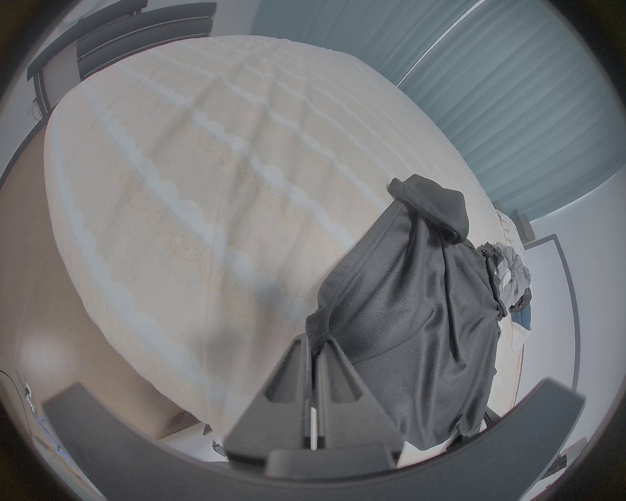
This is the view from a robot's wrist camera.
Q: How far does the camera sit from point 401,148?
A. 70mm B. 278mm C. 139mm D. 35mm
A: B.
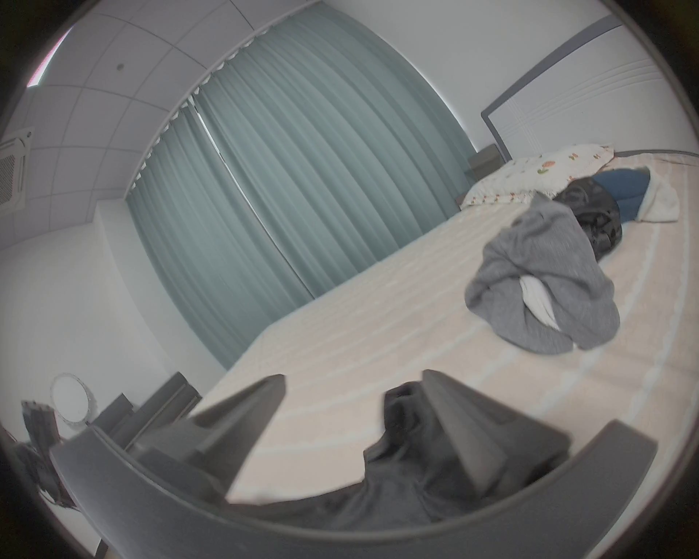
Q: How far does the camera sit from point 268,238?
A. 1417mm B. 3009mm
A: A.
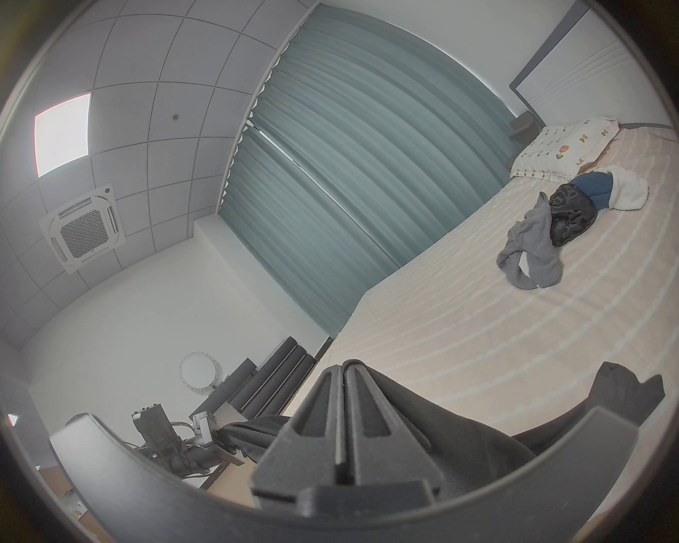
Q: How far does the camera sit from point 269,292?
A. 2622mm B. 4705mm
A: A.
